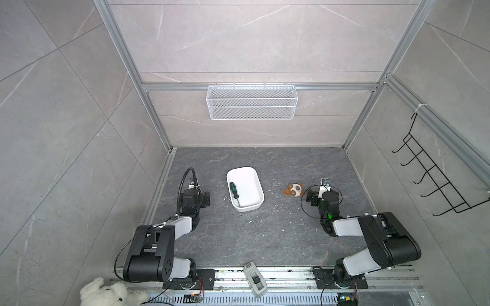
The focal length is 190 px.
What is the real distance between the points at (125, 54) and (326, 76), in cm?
92.1
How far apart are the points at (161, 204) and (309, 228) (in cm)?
75.4
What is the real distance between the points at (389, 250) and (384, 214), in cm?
10.5
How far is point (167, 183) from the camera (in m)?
1.05
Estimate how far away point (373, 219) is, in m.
0.50
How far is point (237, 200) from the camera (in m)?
0.97
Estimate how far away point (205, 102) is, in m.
0.87
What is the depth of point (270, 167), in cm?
112.4
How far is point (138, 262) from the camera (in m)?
0.43
